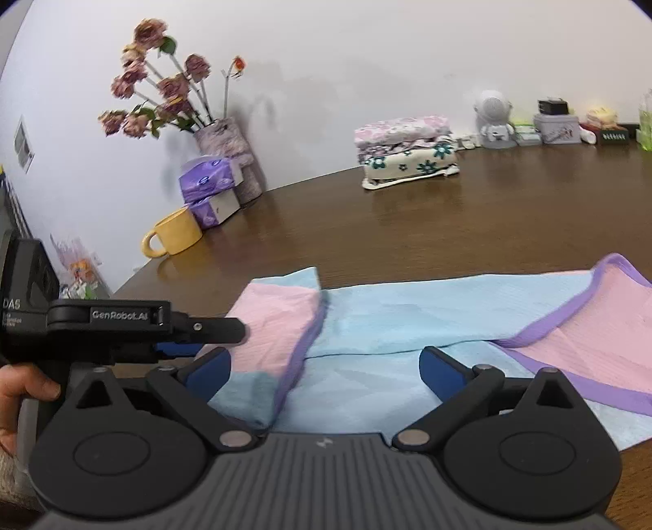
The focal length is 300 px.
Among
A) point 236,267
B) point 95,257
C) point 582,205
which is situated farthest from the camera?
point 95,257

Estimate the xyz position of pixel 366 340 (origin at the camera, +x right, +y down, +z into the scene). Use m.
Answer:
(0.029, 0.045, 0.208)

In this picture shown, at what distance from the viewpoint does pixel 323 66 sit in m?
0.62

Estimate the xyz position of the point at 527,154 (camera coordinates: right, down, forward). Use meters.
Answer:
(0.391, -0.233, 0.462)

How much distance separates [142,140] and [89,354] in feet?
3.46

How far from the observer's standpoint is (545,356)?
14.5 centimetres

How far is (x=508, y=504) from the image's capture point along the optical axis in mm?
32

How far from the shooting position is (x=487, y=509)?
33mm

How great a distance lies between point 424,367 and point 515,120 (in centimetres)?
70.0

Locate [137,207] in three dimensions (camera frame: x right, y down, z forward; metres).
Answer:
(-0.791, -0.286, 1.084)

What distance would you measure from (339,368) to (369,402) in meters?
0.04

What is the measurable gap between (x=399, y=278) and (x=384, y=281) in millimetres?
14

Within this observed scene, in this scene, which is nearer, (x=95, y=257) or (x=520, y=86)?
(x=520, y=86)

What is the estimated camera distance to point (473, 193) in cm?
38.0

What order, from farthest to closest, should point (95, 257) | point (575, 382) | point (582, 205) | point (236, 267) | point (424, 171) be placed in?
point (95, 257), point (424, 171), point (236, 267), point (582, 205), point (575, 382)

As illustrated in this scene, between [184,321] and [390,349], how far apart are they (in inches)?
5.33

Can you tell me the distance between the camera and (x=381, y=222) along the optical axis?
0.39m

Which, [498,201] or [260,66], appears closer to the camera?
[498,201]

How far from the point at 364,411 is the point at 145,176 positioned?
1.18 metres

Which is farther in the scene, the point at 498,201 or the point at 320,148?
the point at 320,148

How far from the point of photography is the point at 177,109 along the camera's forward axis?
0.59 m

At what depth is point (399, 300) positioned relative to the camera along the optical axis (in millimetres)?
232

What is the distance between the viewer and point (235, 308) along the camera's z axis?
26.5 cm
